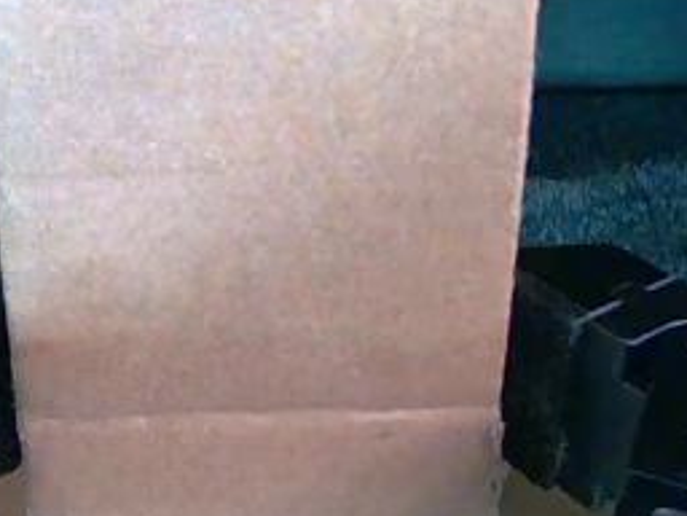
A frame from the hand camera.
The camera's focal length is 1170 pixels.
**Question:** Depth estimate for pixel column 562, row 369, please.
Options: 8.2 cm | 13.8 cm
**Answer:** 13.8 cm

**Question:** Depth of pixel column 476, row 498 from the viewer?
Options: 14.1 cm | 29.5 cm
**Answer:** 14.1 cm

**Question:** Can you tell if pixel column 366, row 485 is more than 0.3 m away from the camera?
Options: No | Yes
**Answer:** No

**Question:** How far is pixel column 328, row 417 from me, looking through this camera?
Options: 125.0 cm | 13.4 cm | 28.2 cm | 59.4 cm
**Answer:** 13.4 cm

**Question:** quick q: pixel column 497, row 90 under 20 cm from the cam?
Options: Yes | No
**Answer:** Yes

